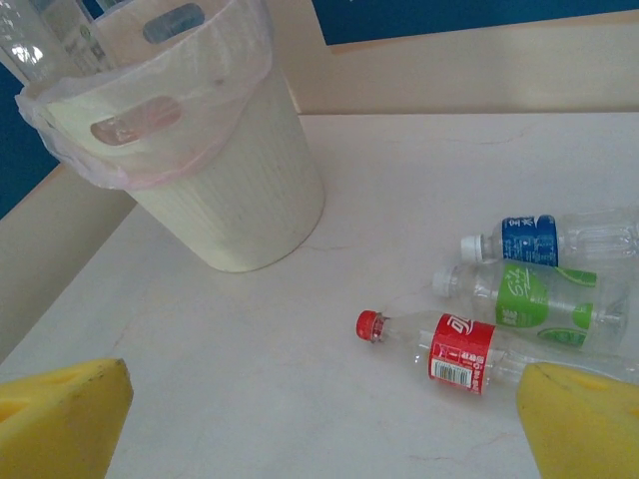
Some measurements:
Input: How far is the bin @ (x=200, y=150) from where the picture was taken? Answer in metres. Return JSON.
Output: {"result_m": 0.383}
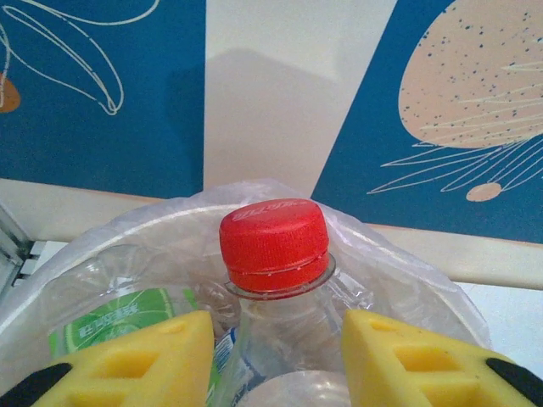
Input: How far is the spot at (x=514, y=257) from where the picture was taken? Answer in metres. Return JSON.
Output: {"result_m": 0.496}
